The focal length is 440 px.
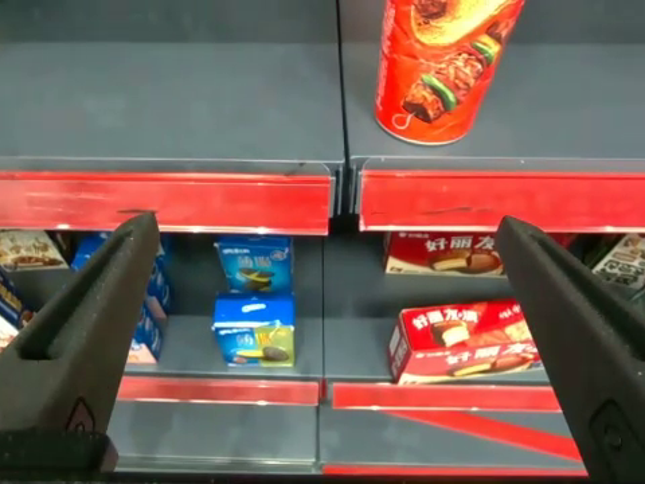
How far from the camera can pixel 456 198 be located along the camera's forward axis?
293 mm

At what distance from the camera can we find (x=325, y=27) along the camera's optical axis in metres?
0.375

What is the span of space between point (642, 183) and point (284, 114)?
0.237 m

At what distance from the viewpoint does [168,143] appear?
0.279 metres

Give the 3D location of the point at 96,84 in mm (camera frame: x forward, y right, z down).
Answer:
(318, -168, -117)

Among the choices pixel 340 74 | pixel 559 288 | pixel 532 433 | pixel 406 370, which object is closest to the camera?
pixel 559 288

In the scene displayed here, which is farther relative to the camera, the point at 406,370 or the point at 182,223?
the point at 406,370

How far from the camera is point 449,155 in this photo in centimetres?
28.8

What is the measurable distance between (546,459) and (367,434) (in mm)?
366

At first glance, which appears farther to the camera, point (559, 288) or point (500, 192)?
point (500, 192)

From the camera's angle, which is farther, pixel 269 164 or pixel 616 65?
pixel 616 65

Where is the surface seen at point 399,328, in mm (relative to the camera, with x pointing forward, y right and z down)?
(594, 102, 115)

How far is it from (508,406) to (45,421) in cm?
69.1

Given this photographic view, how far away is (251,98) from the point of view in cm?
31.2

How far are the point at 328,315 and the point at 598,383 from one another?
0.607 metres

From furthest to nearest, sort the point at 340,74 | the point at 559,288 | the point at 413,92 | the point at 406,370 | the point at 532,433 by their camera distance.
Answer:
the point at 532,433 > the point at 406,370 > the point at 340,74 > the point at 413,92 > the point at 559,288

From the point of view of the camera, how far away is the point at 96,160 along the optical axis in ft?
0.881

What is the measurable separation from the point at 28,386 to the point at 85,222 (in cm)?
24.2

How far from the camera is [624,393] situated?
7.8 centimetres

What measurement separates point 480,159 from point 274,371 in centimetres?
43.9

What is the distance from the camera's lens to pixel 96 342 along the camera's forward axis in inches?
3.30

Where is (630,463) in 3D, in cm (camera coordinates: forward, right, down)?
(7.6, 5.1, 3.7)

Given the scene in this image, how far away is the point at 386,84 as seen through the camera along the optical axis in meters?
0.273
